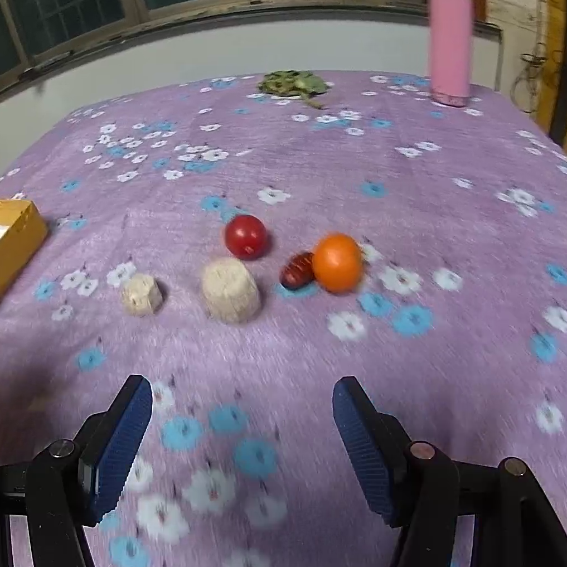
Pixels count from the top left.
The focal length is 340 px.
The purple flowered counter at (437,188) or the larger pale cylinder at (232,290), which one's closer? The larger pale cylinder.
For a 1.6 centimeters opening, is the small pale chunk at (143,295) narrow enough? No.
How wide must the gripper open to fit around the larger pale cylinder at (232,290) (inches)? 1.2 inches.
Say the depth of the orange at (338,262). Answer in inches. 7.3 inches.
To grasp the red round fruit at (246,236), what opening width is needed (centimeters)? 3.1 centimeters.
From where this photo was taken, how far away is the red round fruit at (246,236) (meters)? 0.220 meters.
